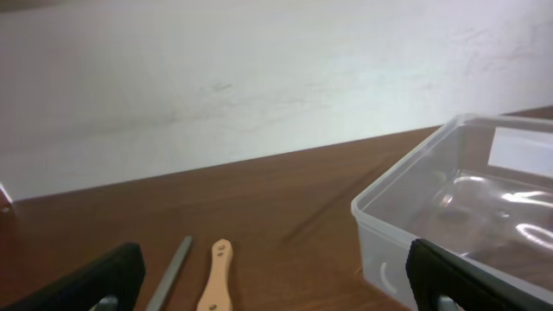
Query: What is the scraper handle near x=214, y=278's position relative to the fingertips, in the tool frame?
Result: 71 millimetres left, 198 millimetres down and 157 millimetres forward to reach the scraper handle near x=214, y=278.
